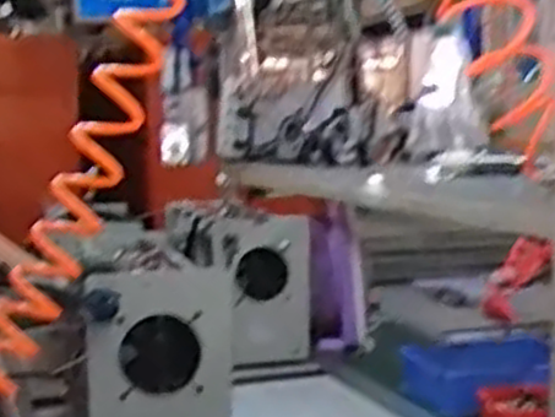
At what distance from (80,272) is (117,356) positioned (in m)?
0.142

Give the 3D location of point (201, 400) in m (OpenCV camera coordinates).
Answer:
(-0.106, 0.267, 1.284)

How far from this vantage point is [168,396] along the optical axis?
127.5 centimetres

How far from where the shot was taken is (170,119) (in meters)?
2.438

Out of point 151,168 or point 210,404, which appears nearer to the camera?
point 210,404

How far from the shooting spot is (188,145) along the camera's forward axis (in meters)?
2.521

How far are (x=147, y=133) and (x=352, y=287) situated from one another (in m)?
0.687

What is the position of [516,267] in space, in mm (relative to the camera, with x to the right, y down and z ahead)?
(666, 169, 2703)

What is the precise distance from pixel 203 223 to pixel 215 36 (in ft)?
2.112

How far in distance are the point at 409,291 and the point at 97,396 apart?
1.729 metres

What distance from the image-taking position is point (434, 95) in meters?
2.248

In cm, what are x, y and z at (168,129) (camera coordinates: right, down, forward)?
(-28.9, -20.8, 245.7)

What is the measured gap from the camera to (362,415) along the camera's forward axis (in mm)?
1641

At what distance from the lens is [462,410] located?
5.331 ft

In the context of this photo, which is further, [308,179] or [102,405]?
[308,179]

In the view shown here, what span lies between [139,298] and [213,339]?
0.417 feet

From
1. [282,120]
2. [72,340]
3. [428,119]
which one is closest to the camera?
[72,340]

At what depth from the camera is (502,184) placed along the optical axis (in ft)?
5.638

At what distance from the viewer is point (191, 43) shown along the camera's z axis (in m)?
2.545

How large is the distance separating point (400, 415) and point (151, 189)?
3.681ft

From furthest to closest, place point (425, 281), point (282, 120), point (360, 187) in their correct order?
1. point (425, 281)
2. point (282, 120)
3. point (360, 187)

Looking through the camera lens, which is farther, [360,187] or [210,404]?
[360,187]

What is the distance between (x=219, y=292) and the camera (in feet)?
4.181
